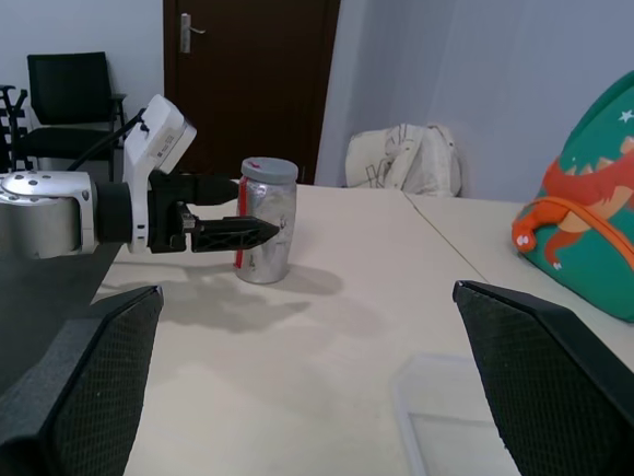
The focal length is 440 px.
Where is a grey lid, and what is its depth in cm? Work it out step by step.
Pixel: (266, 170)
Opposite edges: (241, 167), (298, 174)
Apparent size = √((298 − 241)² + (174 − 167)²) = 57 px
Real size ≈ 4.9 cm
Distance from the camera = focal length × real size / apparent size = 440 × 4.9 / 57 = 37.8 cm
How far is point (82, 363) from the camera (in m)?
0.066
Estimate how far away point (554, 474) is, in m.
0.068
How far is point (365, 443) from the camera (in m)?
0.268
